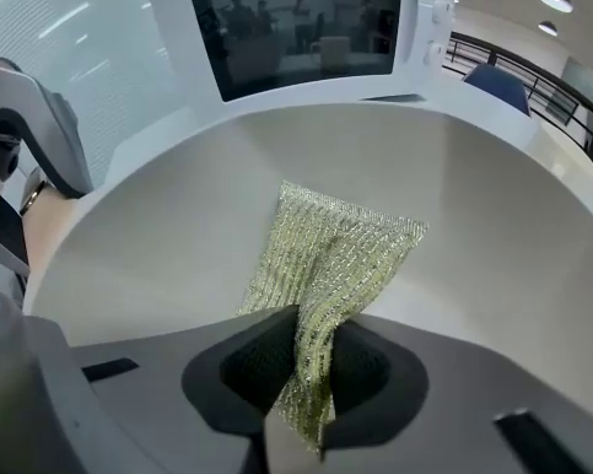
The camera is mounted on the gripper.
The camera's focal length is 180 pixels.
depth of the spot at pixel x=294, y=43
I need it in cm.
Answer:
15.8
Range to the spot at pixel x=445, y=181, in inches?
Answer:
3.4
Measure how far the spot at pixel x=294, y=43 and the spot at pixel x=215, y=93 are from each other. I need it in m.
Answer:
0.119
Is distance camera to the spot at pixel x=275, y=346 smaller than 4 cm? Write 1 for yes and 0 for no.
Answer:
0
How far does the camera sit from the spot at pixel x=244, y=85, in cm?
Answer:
18.9
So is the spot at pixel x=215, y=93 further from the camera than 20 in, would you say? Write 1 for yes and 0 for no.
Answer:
0
